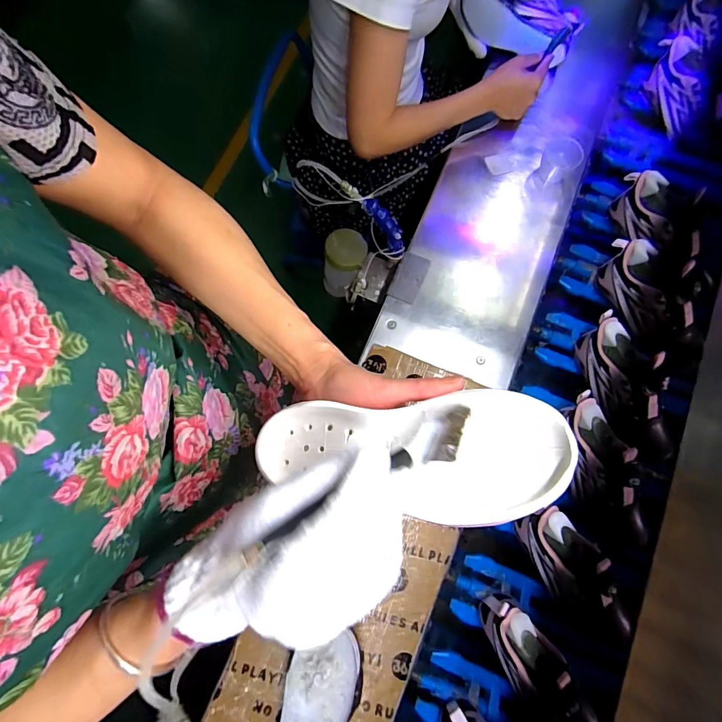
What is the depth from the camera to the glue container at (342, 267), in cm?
72.3
